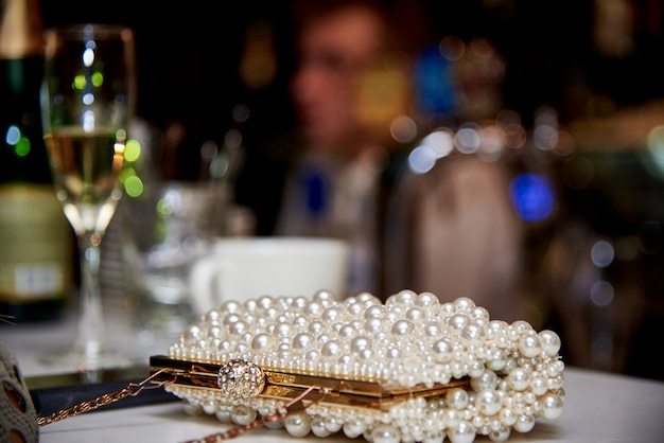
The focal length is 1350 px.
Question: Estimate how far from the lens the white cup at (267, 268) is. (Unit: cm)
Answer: approx. 89.5 cm

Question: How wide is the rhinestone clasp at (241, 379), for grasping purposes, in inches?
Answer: approx. 0.9 in

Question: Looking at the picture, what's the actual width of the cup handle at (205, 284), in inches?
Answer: approx. 0.7 in

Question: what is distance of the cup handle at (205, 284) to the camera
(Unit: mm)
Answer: approx. 895 mm

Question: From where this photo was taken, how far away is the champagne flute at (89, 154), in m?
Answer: approx. 0.858 m

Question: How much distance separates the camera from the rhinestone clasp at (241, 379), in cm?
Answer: approx. 66.4 cm

